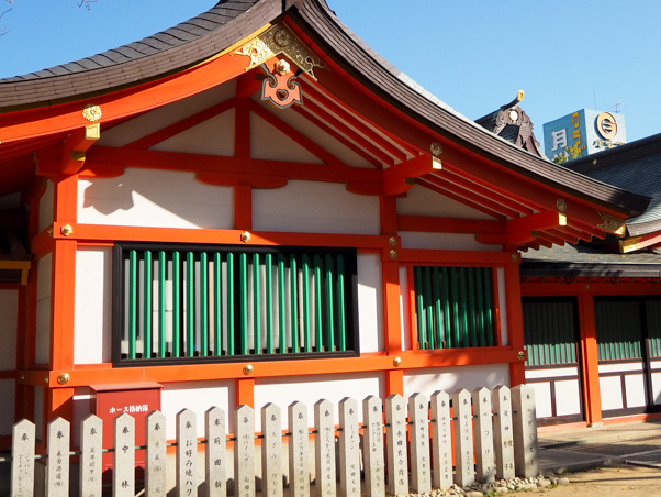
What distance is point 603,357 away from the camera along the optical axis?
14.0 m

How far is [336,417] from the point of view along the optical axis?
9.23 m

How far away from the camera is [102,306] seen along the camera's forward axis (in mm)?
8040

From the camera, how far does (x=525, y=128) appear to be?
14.5 metres

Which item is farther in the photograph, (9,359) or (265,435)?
(9,359)

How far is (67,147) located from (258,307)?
2617mm

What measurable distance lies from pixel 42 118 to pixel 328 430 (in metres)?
3.95

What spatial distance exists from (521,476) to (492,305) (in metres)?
2.27

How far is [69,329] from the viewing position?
7.76 meters

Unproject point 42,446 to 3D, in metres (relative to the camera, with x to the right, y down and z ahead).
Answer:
(-2.99, 2.06, 8.53)

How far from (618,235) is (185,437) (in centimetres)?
596

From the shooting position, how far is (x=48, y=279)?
832cm

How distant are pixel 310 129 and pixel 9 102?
11.5 ft

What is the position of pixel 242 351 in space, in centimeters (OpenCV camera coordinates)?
(-94, 110, 858)

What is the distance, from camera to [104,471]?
792cm

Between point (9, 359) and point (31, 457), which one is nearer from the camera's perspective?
point (31, 457)

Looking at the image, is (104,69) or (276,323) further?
(276,323)

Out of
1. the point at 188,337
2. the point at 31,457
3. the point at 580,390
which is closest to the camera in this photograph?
the point at 31,457

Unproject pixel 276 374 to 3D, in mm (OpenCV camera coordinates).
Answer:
(-582, 1364, 8634)

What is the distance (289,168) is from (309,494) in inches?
140

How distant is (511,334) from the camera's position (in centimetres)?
1016

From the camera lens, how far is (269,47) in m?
7.89

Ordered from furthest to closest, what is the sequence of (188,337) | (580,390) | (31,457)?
(580,390), (188,337), (31,457)
